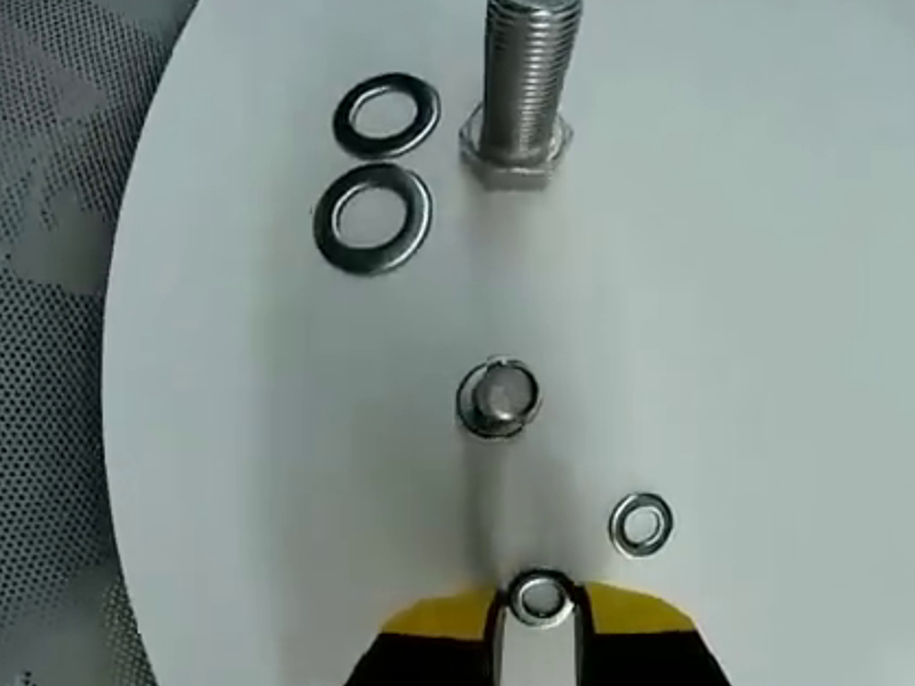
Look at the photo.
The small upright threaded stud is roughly 1 in across.
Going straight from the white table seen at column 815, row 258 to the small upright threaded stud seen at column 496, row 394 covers 5 in.
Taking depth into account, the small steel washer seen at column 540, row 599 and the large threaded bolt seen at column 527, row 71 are 5 in apart.
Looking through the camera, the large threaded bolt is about 3 in away.
